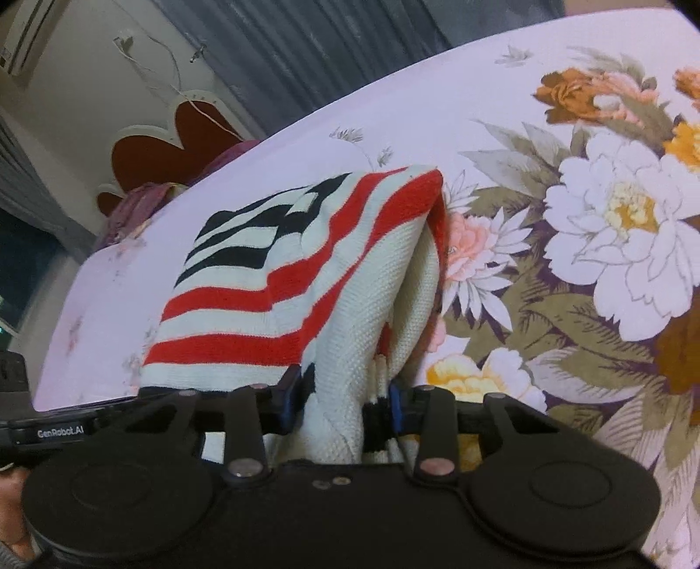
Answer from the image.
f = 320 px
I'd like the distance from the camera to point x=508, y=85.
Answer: ~0.236m.
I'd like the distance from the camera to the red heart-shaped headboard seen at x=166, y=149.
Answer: ~1.510m.
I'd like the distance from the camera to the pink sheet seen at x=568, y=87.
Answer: ~0.192m.
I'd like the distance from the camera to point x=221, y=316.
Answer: ~0.173m.
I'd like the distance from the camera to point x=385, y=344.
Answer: ~0.127m.
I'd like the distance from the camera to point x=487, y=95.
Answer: ~0.243m.
